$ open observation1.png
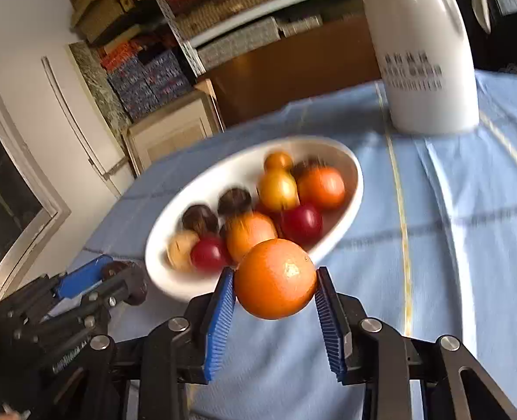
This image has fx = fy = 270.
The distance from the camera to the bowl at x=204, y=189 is 38.7 centimeters.
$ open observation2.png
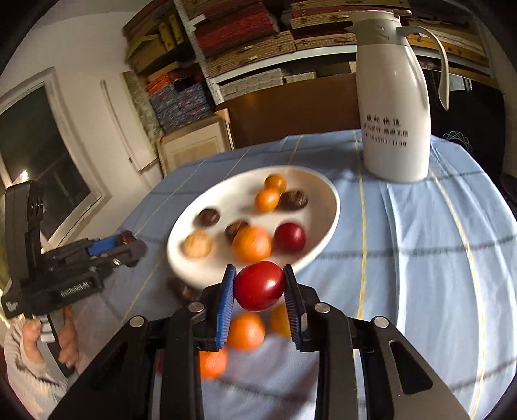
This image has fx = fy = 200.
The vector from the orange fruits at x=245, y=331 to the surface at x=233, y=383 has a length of 6.1 centimeters.
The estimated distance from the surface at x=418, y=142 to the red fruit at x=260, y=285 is 31.7 centimeters.
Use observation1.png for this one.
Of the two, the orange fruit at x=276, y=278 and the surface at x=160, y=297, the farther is the surface at x=160, y=297.
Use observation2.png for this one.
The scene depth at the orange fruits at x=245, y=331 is 15.7 centimeters.
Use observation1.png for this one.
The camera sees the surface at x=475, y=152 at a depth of 23.1 centimeters.
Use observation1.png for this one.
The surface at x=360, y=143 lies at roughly 34.6 centimeters from the camera.
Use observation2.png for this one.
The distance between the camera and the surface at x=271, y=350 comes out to 16.1 centimeters.
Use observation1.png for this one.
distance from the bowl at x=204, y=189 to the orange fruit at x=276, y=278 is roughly 29.7 centimeters
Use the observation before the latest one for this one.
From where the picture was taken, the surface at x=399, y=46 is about 23.9 centimeters away.
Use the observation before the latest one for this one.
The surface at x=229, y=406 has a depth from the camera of 15.8 centimeters.
